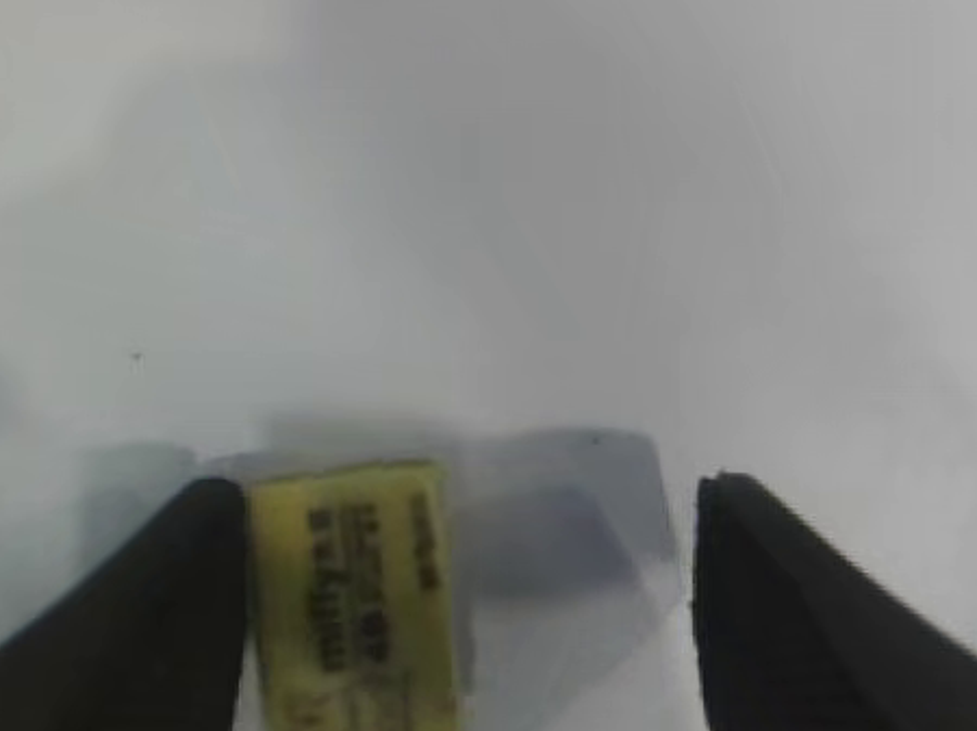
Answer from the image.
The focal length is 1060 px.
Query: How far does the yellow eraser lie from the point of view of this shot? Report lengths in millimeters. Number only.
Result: 117
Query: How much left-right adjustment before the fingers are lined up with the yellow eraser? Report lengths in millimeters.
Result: 13 left
